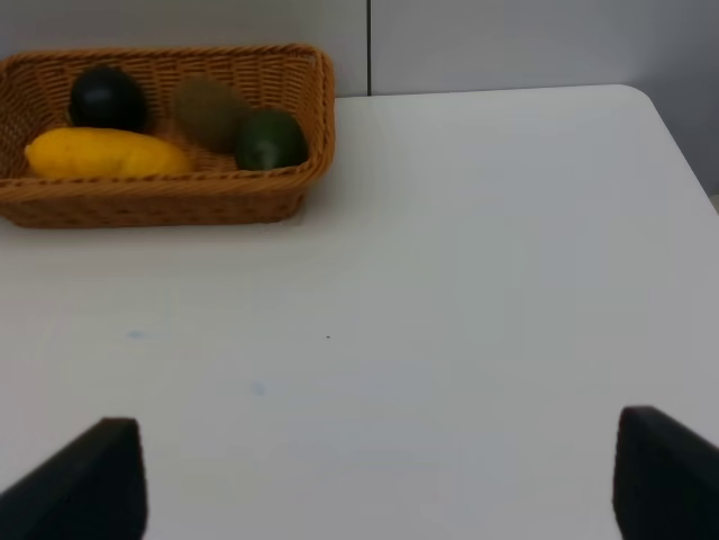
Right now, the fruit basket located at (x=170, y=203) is 39.9 cm from the gripper tips.
